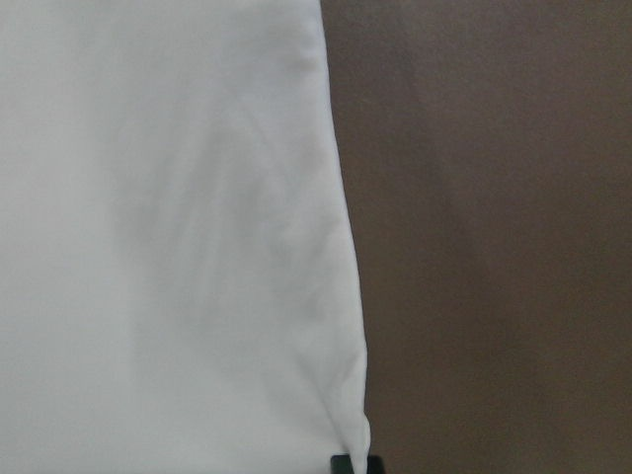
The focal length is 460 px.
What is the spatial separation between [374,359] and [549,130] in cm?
11.2

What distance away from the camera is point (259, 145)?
0.19 metres

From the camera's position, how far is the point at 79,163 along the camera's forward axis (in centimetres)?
20.3

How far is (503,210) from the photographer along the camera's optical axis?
177 mm

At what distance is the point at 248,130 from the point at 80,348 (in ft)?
0.40

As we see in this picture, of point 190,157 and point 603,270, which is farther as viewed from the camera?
point 190,157

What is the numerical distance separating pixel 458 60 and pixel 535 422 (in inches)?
5.66

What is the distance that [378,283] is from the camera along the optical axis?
18.5cm

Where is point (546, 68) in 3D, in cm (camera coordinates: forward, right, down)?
(17.5, 8.8, -6.4)

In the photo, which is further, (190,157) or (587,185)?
(190,157)

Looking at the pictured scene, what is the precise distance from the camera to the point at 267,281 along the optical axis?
0.611 feet

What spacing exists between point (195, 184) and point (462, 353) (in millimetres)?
129

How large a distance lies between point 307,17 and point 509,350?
155 millimetres

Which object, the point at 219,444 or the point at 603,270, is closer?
the point at 603,270

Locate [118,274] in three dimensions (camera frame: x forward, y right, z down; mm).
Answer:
(200, -87, 17)

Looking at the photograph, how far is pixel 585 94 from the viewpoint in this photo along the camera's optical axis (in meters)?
0.17

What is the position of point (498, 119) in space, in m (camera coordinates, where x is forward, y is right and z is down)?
(0.177, 0.070, -0.045)

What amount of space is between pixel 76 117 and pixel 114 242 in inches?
2.32

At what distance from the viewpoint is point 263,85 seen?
18.9 centimetres

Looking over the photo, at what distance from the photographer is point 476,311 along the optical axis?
0.18 metres

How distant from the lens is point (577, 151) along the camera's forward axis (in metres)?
0.17
